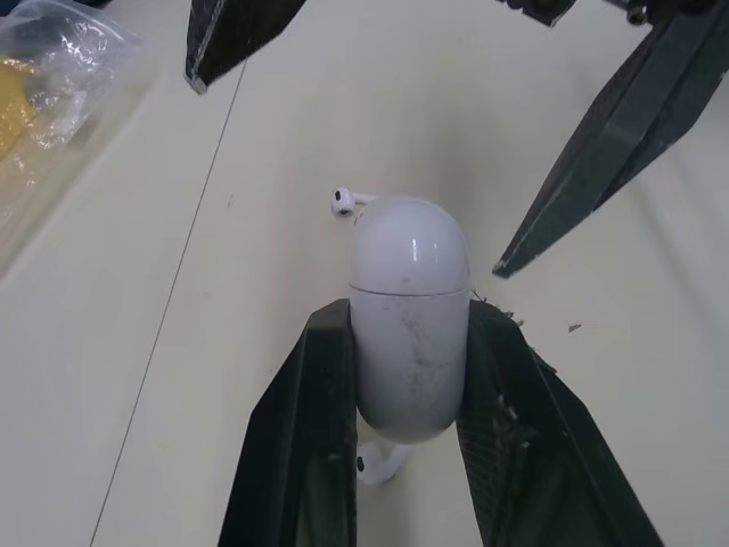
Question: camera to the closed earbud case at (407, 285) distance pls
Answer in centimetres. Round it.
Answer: 7 centimetres

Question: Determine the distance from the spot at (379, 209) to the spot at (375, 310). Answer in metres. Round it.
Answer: 0.02 metres

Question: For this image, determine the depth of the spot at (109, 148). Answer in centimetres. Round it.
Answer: 36 centimetres

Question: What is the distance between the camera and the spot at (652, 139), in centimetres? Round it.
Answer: 9 centimetres

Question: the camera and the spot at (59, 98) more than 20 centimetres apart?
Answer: yes

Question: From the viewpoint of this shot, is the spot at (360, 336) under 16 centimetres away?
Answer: yes

